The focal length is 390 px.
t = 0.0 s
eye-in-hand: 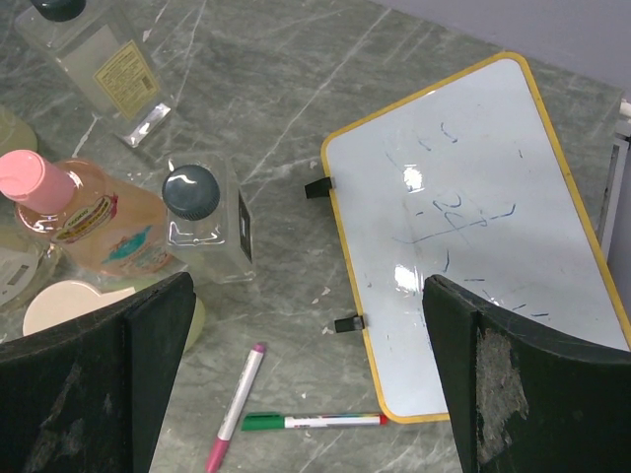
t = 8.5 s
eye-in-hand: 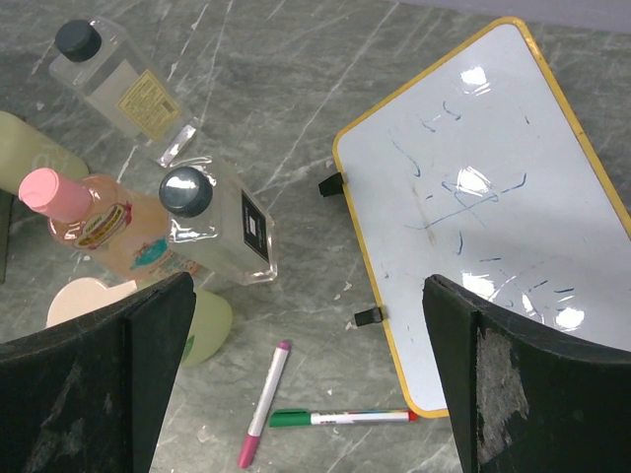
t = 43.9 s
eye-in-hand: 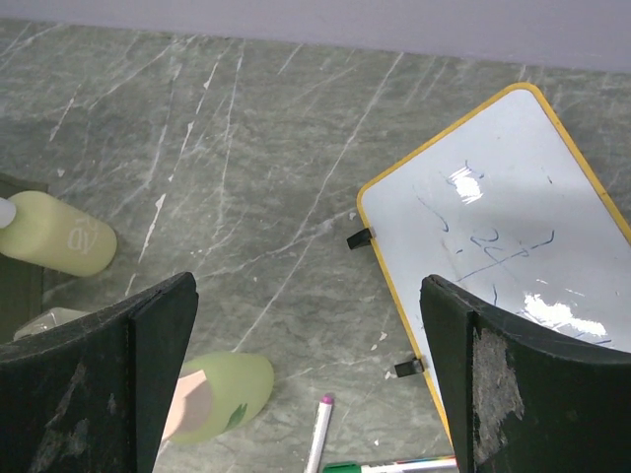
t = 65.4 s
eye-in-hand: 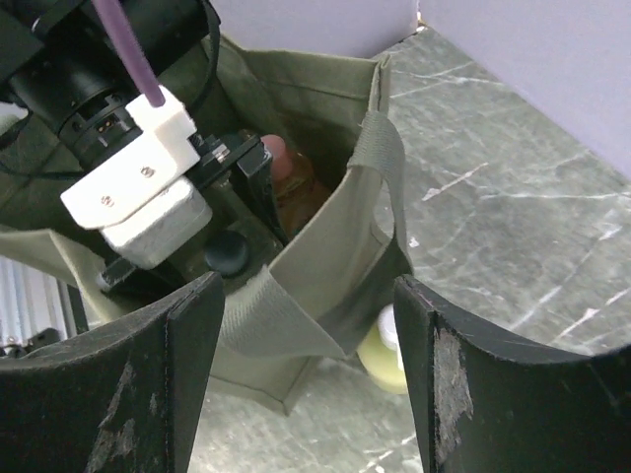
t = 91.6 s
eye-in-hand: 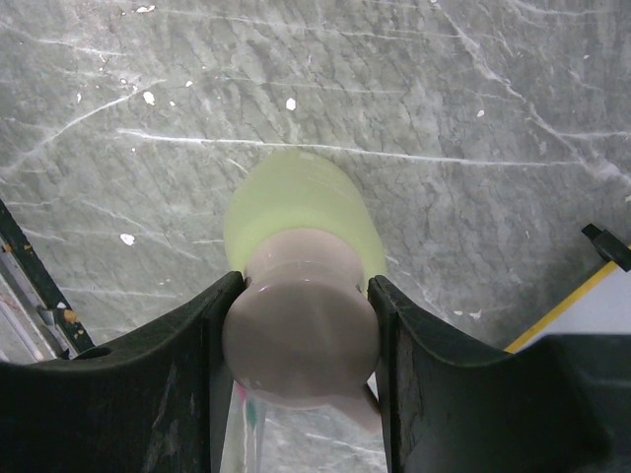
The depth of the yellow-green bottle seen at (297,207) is 16 cm.
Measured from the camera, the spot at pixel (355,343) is 11 cm away.
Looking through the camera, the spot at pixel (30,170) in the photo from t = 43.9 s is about 58 cm away.
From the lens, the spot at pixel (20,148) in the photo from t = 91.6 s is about 27 cm away.
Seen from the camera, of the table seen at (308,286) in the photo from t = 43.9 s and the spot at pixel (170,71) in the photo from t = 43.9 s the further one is the spot at pixel (170,71) in the photo from t = 43.9 s.
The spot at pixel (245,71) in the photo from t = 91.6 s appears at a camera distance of 25 cm.
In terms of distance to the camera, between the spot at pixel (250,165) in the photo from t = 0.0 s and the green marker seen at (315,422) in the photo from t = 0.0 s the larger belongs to the spot at pixel (250,165) in the photo from t = 0.0 s.
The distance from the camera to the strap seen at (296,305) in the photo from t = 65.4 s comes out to 20 cm.
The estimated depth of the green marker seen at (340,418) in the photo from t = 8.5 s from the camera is 37 cm.
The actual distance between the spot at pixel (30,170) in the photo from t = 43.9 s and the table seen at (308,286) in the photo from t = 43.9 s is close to 47 cm.
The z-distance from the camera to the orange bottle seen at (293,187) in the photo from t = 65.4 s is 37 cm.
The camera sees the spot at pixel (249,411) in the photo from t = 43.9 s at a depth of 37 cm.
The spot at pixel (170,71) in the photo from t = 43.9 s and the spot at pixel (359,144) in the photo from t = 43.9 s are 33 cm apart.
